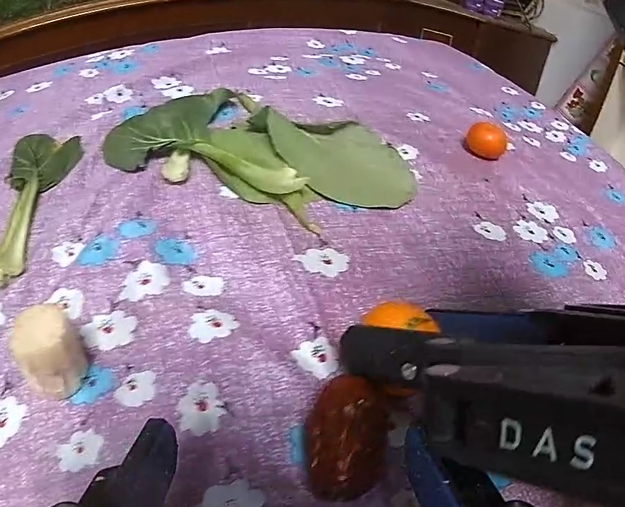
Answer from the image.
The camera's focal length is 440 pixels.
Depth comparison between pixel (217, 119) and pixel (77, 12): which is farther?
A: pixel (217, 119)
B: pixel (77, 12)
B
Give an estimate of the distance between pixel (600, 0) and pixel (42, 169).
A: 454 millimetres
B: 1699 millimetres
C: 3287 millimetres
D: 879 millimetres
B
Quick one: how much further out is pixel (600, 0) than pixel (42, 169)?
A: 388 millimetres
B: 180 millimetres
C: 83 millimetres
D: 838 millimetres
D
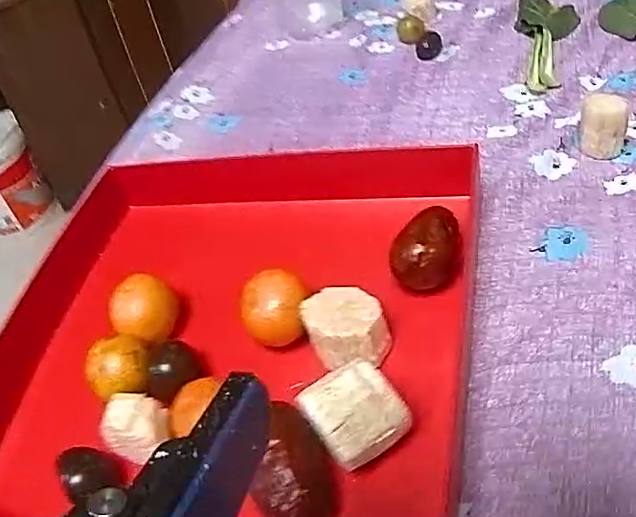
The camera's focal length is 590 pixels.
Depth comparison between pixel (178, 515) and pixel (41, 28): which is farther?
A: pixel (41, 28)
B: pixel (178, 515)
A
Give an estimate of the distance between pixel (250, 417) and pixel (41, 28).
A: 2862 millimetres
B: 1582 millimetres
B
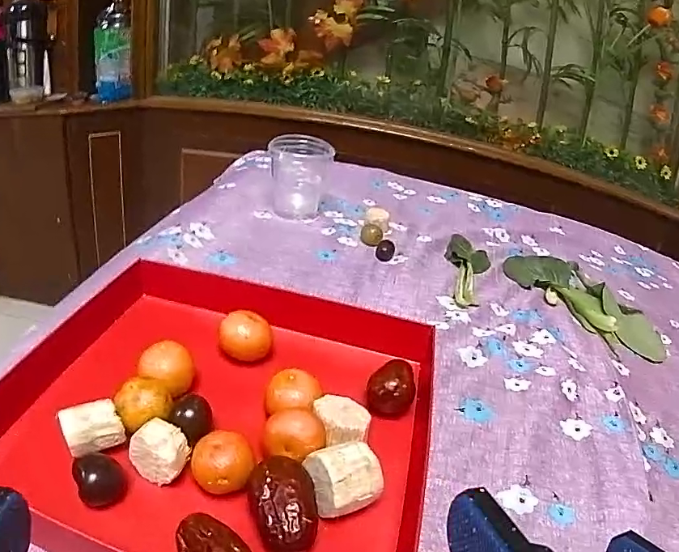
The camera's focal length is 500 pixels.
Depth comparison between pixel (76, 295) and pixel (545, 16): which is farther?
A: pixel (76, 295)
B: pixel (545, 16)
B
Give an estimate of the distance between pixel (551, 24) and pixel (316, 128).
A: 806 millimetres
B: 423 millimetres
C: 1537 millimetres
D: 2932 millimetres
A
